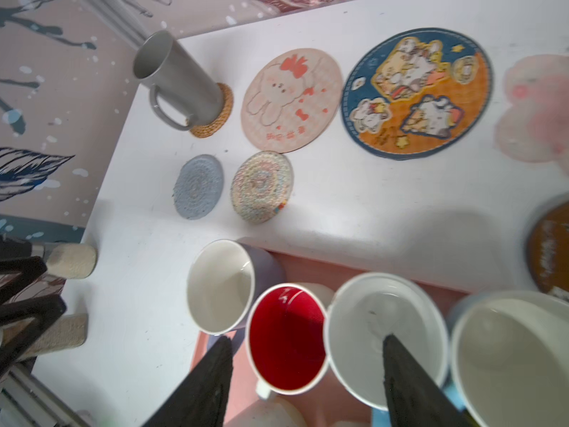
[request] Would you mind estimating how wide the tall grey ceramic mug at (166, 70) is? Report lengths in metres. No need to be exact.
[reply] It's about 0.09 m across.
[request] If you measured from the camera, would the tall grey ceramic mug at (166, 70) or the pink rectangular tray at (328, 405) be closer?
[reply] Going with the pink rectangular tray.
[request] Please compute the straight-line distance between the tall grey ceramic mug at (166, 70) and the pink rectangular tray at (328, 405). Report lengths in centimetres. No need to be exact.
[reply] Best guess: 45 cm.
